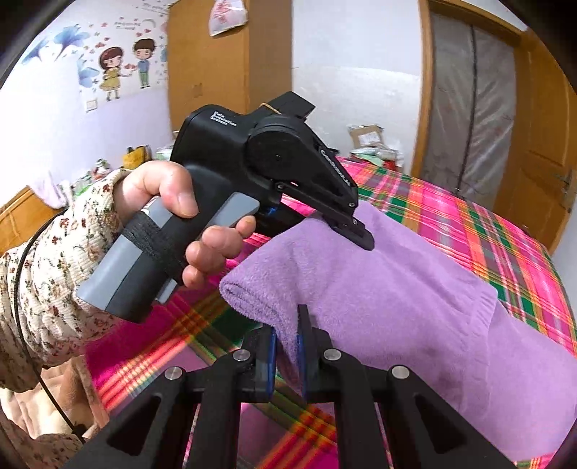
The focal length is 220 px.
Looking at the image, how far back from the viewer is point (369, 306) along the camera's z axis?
146 mm

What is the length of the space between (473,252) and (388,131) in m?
1.351

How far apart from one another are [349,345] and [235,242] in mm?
94

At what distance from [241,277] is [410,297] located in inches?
5.12

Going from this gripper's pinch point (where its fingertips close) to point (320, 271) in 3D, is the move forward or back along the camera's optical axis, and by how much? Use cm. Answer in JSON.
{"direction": "forward", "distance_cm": 2.5}

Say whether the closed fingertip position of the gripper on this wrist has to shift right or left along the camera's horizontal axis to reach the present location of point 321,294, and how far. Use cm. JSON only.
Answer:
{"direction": "right", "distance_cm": 2.3}

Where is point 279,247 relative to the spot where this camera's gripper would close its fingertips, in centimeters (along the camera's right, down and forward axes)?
(-0.5, -4.0, 1.3)

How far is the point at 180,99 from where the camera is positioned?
1.223 metres

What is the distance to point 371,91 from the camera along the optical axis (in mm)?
1134

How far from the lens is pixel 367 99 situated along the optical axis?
1.184 meters

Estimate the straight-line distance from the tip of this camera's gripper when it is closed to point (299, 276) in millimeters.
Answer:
26

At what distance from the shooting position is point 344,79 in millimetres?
1173

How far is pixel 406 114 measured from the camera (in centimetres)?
110.8

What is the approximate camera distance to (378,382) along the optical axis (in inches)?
2.50

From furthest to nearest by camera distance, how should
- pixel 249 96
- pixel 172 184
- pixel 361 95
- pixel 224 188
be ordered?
1. pixel 361 95
2. pixel 249 96
3. pixel 224 188
4. pixel 172 184

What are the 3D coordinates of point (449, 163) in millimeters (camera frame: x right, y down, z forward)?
(1320, -714, 1315)

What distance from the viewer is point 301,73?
127.9 cm

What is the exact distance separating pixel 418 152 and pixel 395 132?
0.211 meters

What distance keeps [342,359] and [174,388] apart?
0.196 ft

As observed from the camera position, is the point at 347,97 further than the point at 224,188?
Yes

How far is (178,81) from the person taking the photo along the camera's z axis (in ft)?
3.737

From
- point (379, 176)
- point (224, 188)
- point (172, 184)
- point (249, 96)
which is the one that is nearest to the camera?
point (172, 184)

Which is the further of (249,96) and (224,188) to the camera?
(249,96)

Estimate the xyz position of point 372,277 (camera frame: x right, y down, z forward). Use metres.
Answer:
(0.069, 0.020, 0.165)

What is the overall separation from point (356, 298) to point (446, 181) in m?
1.900

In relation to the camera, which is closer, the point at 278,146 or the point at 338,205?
the point at 278,146

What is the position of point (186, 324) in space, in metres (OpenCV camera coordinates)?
(-0.096, 0.069, 0.190)
